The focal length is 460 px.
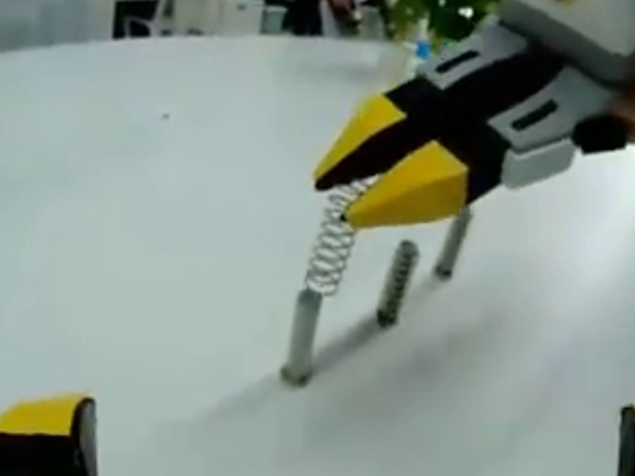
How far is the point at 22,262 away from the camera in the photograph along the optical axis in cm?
27.5

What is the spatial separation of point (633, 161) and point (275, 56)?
34.01 inches

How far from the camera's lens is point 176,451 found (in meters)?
0.190

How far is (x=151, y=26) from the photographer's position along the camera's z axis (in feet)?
8.195

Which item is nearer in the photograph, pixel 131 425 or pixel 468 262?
pixel 131 425

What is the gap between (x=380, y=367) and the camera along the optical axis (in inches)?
10.12

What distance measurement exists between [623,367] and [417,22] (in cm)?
84.4

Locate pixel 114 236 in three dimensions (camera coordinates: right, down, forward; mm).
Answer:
(-155, 2, 323)

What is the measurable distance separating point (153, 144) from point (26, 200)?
0.563 ft

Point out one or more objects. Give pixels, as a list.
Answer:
- spring [327, 239]

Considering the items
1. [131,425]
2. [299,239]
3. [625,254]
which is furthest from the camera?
[625,254]

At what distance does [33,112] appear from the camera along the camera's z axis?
0.512 meters

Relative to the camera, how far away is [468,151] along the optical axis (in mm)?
169

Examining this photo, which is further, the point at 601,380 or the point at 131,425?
the point at 601,380

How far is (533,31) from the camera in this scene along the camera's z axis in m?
0.184

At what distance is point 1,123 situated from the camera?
469 mm

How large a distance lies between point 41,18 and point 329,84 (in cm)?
77.8

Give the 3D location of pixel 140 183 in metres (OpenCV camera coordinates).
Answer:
(-0.165, -0.047, 0.398)
